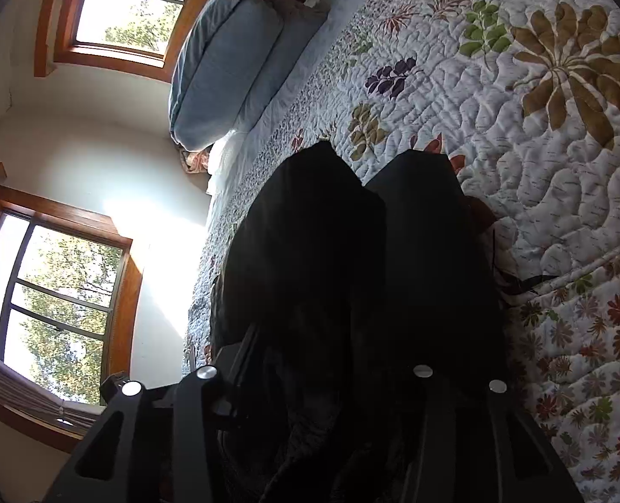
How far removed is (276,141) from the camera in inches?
27.38

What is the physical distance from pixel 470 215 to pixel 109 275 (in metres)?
2.02

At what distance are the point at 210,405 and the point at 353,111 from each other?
354 mm

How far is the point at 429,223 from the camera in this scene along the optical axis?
0.12 m

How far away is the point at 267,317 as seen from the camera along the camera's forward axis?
10.4 centimetres

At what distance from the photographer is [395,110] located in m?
0.23

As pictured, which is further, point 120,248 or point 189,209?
point 189,209

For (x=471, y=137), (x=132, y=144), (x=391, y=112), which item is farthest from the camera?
(x=132, y=144)

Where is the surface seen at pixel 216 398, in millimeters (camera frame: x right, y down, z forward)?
(-29, 45, 68)

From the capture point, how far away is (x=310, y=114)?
19.34 inches

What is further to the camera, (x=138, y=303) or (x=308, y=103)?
(x=138, y=303)

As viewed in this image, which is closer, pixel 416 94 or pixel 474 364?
pixel 474 364

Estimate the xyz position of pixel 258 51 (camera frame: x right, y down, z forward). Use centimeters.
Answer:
(-17.7, -68.7, 70.0)

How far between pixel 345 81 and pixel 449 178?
33.1 centimetres

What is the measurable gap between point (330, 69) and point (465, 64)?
0.39 meters

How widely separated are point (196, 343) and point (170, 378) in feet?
2.95

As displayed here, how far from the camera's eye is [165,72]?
156.2cm

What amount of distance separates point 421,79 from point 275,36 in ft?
2.49

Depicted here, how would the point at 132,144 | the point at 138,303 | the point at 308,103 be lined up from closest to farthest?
the point at 308,103 < the point at 138,303 < the point at 132,144

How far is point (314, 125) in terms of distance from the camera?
454 millimetres

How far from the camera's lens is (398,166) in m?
0.14

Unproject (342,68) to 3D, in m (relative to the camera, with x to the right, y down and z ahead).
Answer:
(0.059, -0.342, 0.403)

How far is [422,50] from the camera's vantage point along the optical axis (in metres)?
0.20
